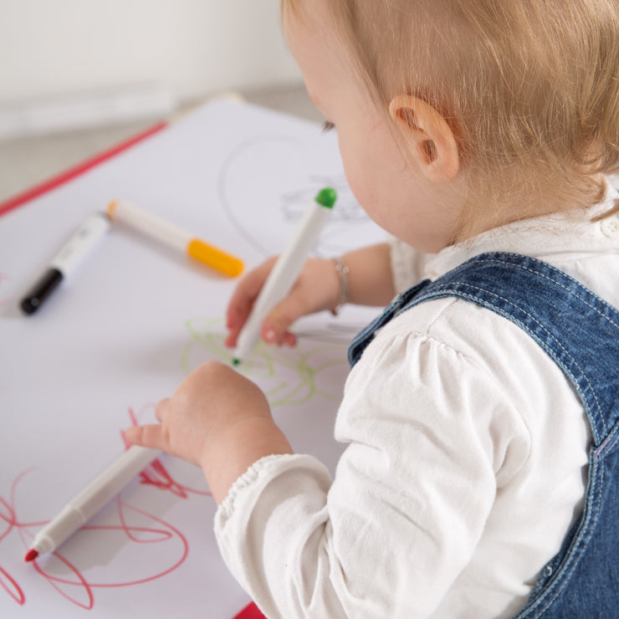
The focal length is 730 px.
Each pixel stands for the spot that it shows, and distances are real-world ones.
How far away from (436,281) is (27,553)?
290mm

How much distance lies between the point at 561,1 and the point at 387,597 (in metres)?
0.29

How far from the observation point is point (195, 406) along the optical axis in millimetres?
473

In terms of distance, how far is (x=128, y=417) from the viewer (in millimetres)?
518

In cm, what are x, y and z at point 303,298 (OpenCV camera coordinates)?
(-1, -1, 60)

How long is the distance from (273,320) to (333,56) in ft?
0.79

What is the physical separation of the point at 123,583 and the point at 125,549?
0.08 feet

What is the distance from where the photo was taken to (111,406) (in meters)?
0.52

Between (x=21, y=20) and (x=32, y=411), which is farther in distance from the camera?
(x=21, y=20)

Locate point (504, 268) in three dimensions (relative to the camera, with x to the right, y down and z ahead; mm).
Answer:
(104, -22, 388)

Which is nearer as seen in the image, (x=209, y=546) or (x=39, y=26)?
(x=209, y=546)

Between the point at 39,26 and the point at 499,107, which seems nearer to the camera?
the point at 499,107

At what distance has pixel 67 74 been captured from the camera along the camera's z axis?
5.32 feet

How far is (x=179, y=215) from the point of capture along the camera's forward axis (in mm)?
721

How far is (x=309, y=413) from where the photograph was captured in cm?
54

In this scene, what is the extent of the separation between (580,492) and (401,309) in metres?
0.14

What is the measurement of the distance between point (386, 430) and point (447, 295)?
0.08 metres

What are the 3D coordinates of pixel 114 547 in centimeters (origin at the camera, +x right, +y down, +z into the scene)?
(-12, 14, 44)

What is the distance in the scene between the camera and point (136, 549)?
44 centimetres

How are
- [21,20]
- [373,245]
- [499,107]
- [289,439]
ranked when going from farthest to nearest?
[21,20] → [373,245] → [289,439] → [499,107]

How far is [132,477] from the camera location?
478mm

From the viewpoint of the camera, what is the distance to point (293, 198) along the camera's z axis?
0.74m

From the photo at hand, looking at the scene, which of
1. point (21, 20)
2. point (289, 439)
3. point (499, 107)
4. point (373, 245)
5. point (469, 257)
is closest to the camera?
point (499, 107)
